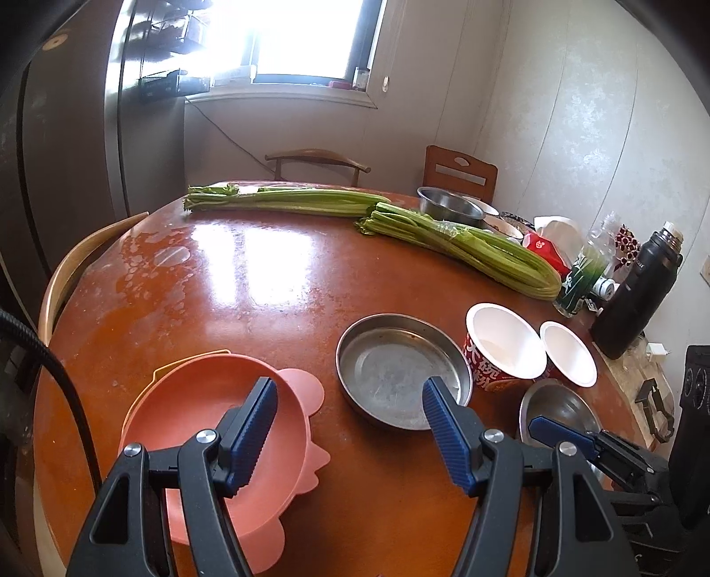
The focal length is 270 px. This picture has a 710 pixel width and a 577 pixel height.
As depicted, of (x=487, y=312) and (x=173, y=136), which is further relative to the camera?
(x=173, y=136)

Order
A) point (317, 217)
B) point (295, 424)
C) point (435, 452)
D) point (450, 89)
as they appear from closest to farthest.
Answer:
point (295, 424)
point (435, 452)
point (317, 217)
point (450, 89)

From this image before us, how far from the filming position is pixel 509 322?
0.296 metres

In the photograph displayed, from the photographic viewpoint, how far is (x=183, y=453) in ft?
0.205

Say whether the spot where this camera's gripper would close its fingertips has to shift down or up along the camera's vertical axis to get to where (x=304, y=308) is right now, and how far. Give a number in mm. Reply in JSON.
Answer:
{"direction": "up", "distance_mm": 37}

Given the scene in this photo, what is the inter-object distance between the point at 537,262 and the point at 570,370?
21.6 centimetres

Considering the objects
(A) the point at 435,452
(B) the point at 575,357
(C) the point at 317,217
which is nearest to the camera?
(A) the point at 435,452

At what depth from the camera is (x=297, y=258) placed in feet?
1.267

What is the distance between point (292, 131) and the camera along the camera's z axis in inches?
41.57

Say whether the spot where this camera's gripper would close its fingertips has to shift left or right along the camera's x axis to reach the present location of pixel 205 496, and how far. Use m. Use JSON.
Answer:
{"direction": "left", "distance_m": 0.036}

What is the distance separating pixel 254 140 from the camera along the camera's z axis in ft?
3.410

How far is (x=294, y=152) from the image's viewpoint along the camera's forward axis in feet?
3.622

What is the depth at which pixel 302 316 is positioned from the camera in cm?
30.4

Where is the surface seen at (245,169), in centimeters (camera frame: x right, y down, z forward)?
(-52.2, -68.4, 112.3)

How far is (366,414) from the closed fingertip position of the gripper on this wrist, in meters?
0.092

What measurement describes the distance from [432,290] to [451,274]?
0.243 ft

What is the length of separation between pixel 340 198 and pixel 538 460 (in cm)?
51.7

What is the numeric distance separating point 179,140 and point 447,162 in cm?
125.2

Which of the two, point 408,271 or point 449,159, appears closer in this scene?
point 408,271

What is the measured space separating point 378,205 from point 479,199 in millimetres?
990

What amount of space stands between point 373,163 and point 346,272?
111.2cm

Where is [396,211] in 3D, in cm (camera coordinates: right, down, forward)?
(8.2, -18.3, 47.7)

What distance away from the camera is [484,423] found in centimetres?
23.6

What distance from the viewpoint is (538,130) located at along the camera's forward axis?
0.805 metres

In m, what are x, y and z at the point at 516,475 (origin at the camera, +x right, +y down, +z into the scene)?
(0.045, 0.045, 0.055)

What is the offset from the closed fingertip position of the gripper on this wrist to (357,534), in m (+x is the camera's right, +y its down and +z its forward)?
(0.004, 0.129, 0.019)

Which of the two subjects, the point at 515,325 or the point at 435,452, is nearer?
the point at 435,452
